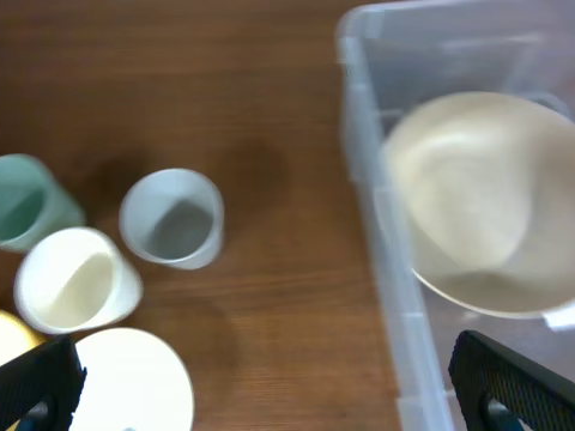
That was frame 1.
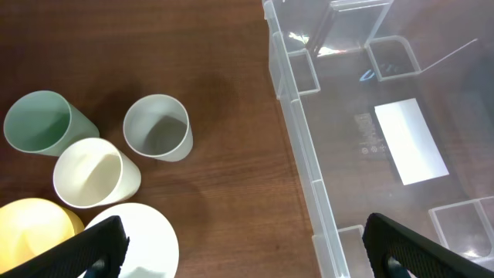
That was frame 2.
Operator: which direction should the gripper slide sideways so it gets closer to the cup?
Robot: left
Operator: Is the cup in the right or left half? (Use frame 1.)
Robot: left
